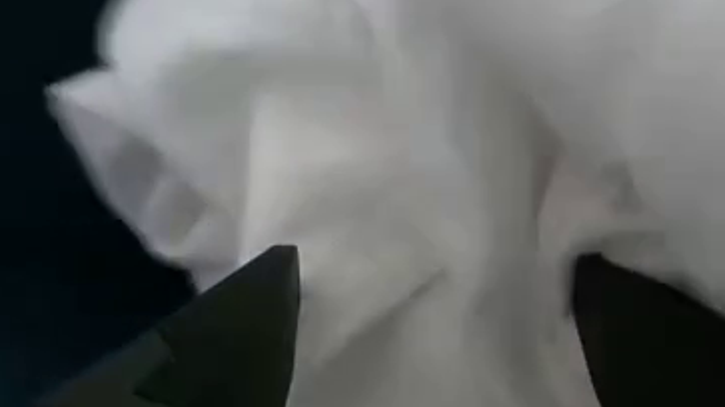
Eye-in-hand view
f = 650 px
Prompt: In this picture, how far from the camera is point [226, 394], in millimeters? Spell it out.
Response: Seventy millimetres.

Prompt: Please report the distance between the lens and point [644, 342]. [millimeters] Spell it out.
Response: Eighty-four millimetres.

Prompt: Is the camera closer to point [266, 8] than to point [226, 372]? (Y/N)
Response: N.

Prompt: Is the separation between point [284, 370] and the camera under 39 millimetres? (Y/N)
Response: N.

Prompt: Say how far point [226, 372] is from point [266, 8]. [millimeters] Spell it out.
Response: Sixty-seven millimetres.

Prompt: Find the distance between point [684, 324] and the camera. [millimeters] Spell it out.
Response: Seventy-seven millimetres.

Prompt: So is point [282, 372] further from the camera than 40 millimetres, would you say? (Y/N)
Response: Y.

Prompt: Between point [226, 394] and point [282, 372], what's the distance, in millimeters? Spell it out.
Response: Twenty-four millimetres.

